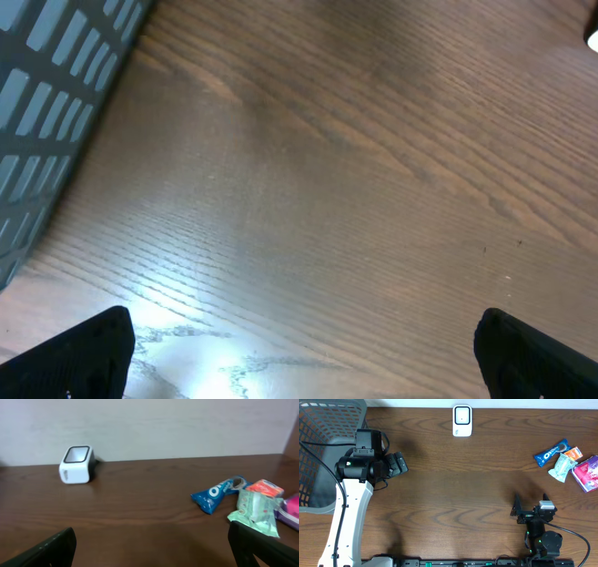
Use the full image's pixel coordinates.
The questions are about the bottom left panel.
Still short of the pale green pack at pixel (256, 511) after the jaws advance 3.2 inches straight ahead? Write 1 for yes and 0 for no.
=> 1
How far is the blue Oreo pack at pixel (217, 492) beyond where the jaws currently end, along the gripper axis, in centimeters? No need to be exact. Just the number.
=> 24
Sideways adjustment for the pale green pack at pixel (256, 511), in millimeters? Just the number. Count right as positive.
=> +211
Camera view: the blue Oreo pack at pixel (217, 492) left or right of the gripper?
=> right
